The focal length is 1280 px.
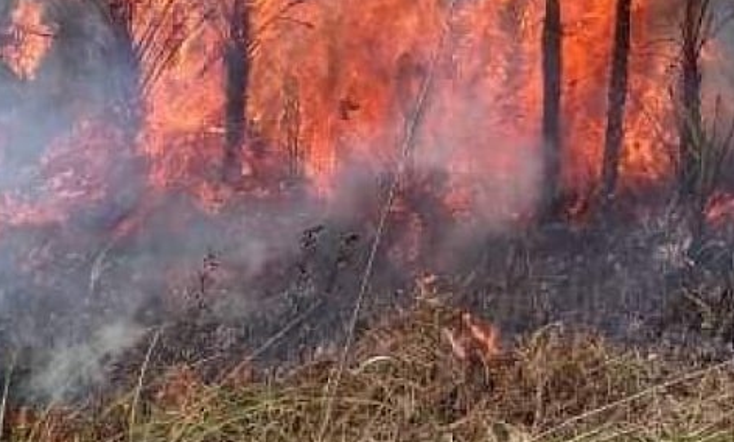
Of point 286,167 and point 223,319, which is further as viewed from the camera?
point 286,167

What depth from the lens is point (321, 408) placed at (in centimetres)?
408

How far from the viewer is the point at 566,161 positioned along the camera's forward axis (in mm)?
9579

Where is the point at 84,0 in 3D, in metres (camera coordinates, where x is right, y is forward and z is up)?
(-2.45, 11.00, 1.91)

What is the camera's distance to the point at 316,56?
10.6 m

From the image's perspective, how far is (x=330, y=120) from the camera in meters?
10.4

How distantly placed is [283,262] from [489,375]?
385 cm

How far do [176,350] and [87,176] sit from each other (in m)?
2.89

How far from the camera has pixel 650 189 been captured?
9095 millimetres

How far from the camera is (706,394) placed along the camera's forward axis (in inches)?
196

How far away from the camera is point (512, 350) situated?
6487 millimetres

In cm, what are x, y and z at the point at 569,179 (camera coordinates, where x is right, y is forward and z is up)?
(150, 951, 31)

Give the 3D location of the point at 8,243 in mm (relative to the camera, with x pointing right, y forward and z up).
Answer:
(-2943, 10401, -185)

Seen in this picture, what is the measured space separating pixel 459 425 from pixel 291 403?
1.88 feet

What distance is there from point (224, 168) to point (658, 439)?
7.39 meters

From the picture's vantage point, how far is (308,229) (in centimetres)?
957

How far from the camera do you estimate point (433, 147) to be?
10056 millimetres

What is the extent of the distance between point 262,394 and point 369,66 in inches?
276

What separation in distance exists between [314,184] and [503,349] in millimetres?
3700

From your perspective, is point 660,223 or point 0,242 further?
point 0,242
